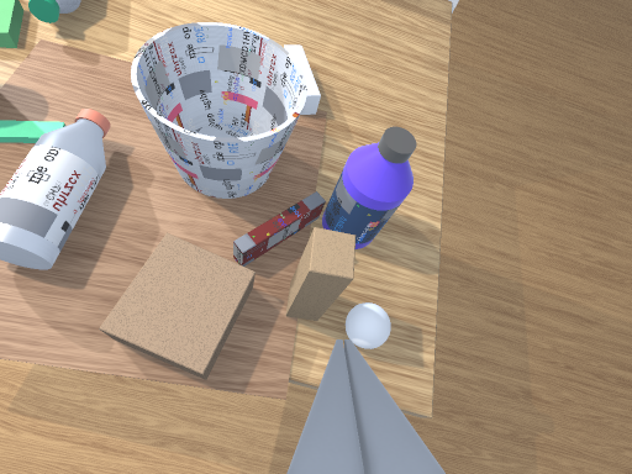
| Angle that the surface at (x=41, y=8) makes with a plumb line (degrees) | 0 |
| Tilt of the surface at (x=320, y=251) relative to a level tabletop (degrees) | 0 |
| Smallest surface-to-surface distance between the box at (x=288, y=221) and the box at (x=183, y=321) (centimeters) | 1.4 |
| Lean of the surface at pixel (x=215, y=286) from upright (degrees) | 90 |
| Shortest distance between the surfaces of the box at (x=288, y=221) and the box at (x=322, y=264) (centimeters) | 4.3 |
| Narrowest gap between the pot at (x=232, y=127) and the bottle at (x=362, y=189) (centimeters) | 6.0 |
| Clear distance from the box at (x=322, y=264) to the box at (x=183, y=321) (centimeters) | 3.8 |
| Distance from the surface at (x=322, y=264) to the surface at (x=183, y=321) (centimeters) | 13.1 |
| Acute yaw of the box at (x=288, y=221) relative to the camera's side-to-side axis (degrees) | 41 |
